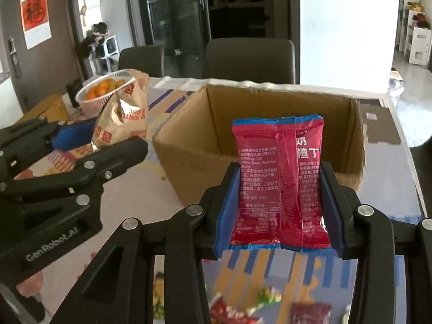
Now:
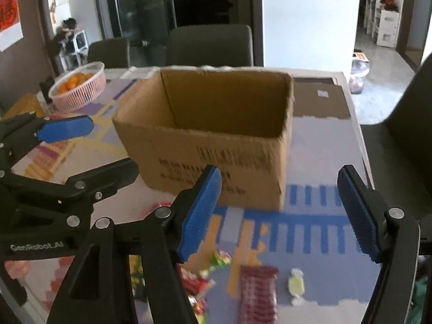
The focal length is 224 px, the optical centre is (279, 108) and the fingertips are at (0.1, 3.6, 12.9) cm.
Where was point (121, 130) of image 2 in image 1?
[162, 151]
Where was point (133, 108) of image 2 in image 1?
[176, 127]
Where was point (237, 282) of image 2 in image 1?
[287, 320]
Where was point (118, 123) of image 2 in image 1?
[159, 143]
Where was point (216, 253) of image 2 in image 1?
[266, 290]
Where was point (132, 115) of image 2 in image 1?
[174, 134]
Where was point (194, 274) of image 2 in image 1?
[241, 313]
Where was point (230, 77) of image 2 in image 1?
[288, 98]
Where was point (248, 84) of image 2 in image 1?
[309, 107]
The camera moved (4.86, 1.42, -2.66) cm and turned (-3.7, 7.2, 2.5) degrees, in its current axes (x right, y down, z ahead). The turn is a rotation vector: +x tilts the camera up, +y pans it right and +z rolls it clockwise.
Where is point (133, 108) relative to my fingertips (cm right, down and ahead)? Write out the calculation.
Match in image 1: (176, 127)
Lens distortion: too large to triangulate
Depth: about 28.0 cm
Right of the camera: about -21.6 cm
Down from the camera: about 0.1 cm
Offset = (right, down, depth) - fingertips = (-21.6, 0.1, 28.0) - (0.1, 3.6, 12.9) = (-21.7, -3.5, 15.1) cm
Would the fingertips close on that exact spot? no
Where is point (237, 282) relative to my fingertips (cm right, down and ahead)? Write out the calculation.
Match in image 1: (287, 320)
Lens distortion: too large to triangulate
Depth: about 21.1 cm
Right of the camera: about -5.1 cm
Down from the camera: about 21.5 cm
Offset = (right, down, depth) - fingertips = (-5.1, 21.5, 21.1) - (0.1, 3.6, 12.9) = (-5.2, 17.9, 8.2) cm
Would the fingertips close on that exact spot? no
